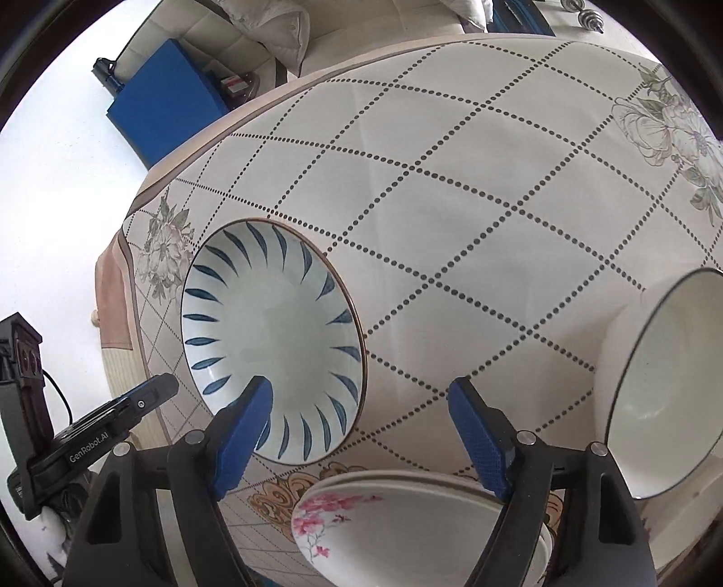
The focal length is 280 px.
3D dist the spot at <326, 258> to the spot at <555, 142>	6 inches
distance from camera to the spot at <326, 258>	6 inches
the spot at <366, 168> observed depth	6 inches
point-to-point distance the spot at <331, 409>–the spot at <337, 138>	7 inches
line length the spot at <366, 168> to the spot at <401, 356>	5 inches
